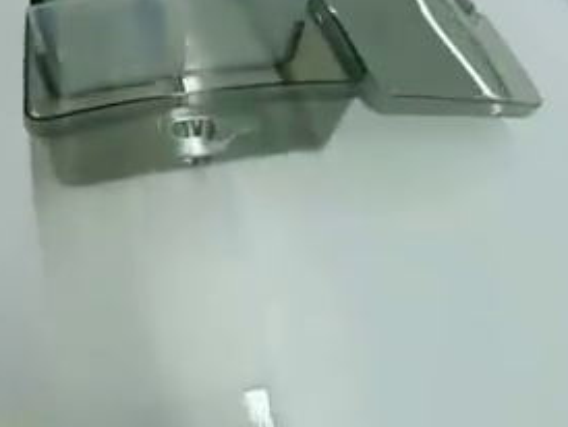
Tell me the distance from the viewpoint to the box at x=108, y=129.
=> 123 mm.
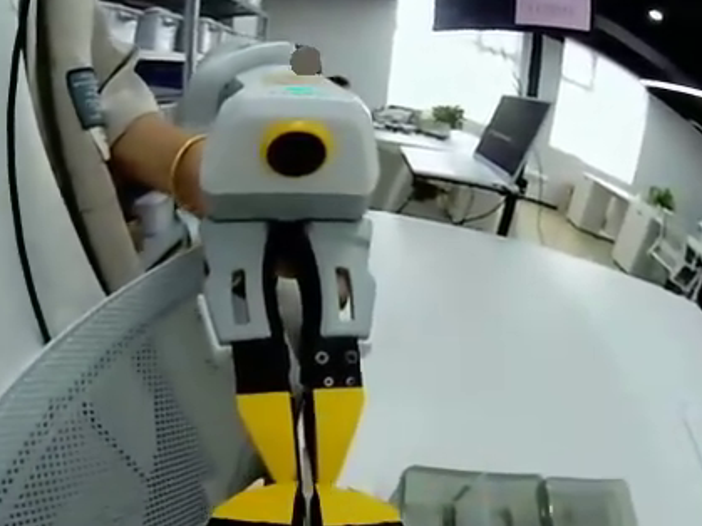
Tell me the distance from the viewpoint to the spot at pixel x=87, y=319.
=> 147 mm.
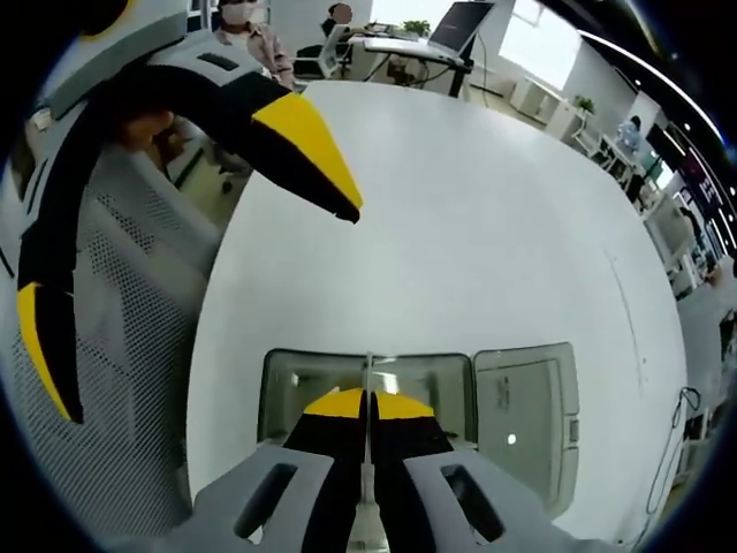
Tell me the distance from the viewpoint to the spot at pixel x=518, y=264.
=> 223 mm.
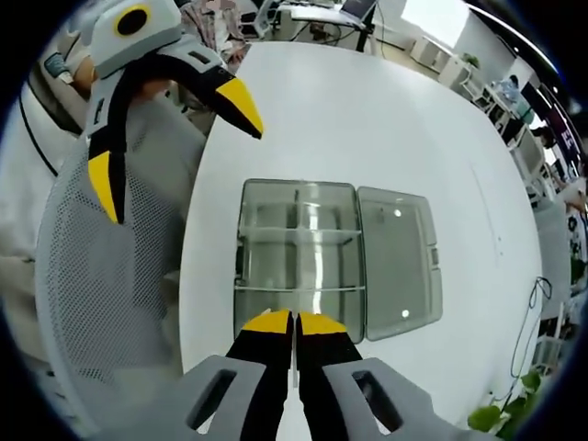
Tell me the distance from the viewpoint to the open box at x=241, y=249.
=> 168 mm.
